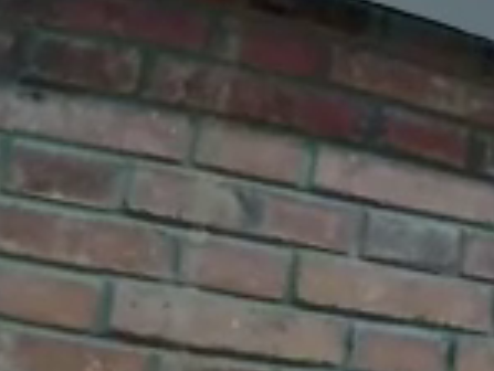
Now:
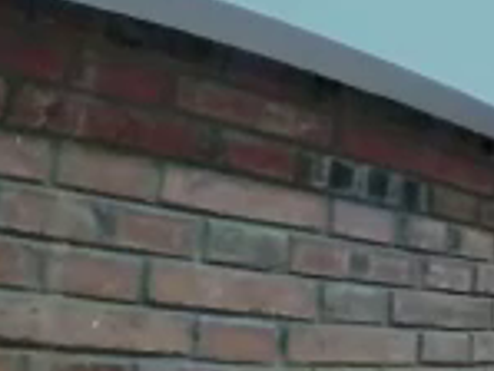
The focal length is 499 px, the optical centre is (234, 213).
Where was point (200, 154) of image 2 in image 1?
[358, 133]
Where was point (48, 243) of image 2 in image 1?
[185, 230]
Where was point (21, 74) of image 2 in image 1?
[157, 44]
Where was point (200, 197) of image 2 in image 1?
[358, 183]
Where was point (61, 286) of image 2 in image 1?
[198, 279]
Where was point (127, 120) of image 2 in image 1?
[276, 95]
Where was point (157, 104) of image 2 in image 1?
[309, 77]
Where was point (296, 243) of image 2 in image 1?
[468, 241]
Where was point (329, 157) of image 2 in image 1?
out of view
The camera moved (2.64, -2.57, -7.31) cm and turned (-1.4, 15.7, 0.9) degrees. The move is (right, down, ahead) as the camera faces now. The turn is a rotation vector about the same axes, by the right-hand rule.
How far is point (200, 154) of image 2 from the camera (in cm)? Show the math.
Match in image 1: (358, 133)
Lens distortion: small
Corrected for the turn = (358, 133) rotated by (1.4, -15.7, -0.9) degrees = (218, 122)
Parallax in y = 122 − 154 = -32 px
Pixels from centre = 122 − 213 = -91 px
Depth = (focal length × move down − pixels from centre × move ahead) ÷ parallax = (499 × (-2.57) − (-91) × (-7.31)) ÷ (-32) = (-1282.43 − 665.21) ÷ (-32) = -1947.64 ÷ (-32) = 60.9 cm
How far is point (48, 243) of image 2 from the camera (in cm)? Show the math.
Match in image 1: (185, 230)
Lens distortion: too large to triangulate
Estimated depth ≈ 52.2 cm
